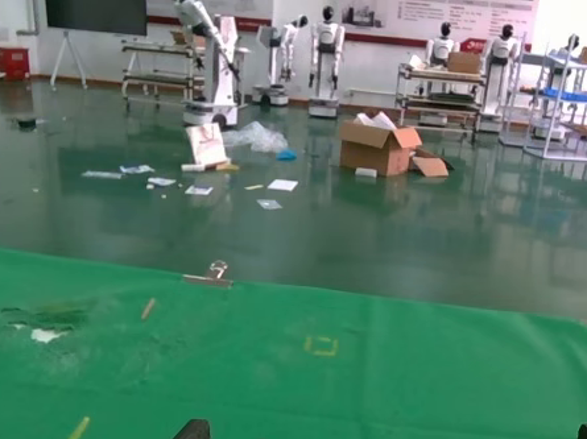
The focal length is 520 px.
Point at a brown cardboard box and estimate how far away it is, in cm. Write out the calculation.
Position in the image: (373, 148)
Endpoints: (341, 146), (410, 153)
Apparent size = √((410 − 341)² + (153 − 146)²) = 69 px
True size ≈ 57.7 cm
Depth = focal length × true size / apparent size = 520 × 57.7 / 69 = 434.8 cm
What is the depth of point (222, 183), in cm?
386.5
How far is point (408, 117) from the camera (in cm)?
645.7
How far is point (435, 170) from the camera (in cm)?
464.6
